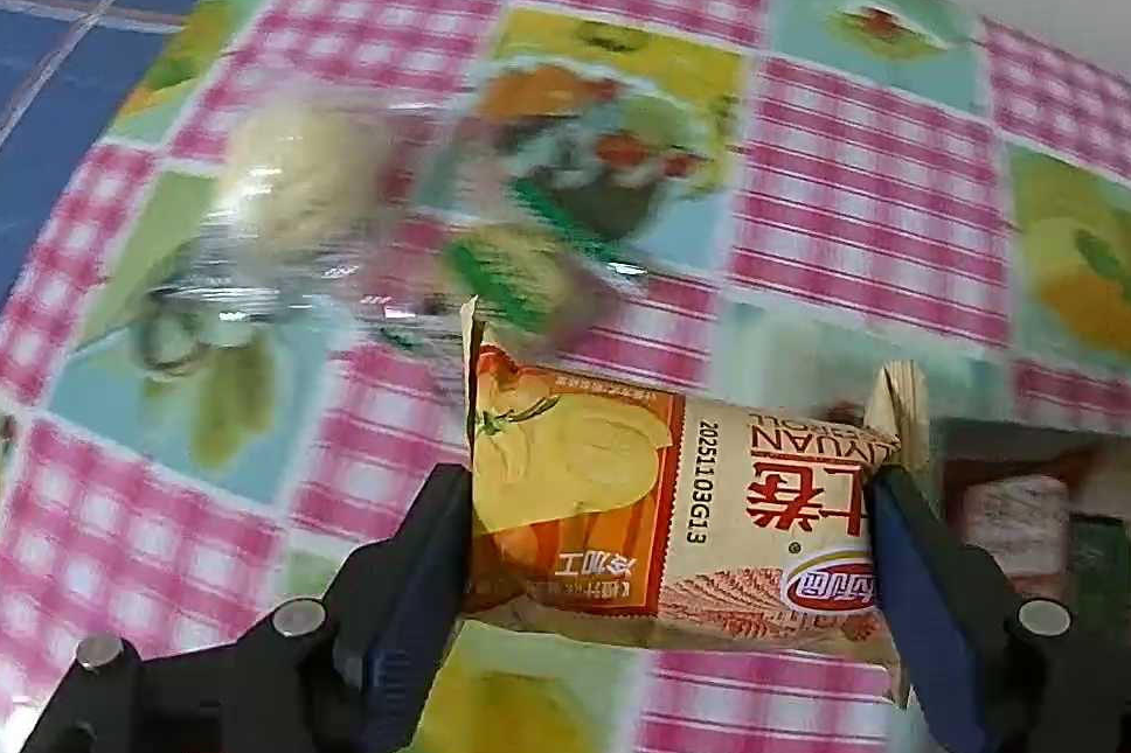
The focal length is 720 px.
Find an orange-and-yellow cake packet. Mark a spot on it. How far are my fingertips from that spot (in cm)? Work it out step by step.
Where the fingertips would meet: at (662, 480), depth ~ 13.1 cm
Orange-and-yellow cake packet: at (631, 515), depth ~ 10.0 cm
Ahead = object depth - fingertip depth = 10.0 - 13.1 = -3.1 cm
Right of the fingertips ~ -0.4 cm
Down from the fingertips ~ -0.3 cm
Total distance = sqrt(ahead**2 + right**2 + down**2) = sqrt((-3.1)**2 + (-0.4)**2 + (-0.3)**2) = 3.1 cm
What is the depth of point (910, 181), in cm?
29.7
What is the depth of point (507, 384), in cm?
10.7
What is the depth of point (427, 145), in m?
0.27
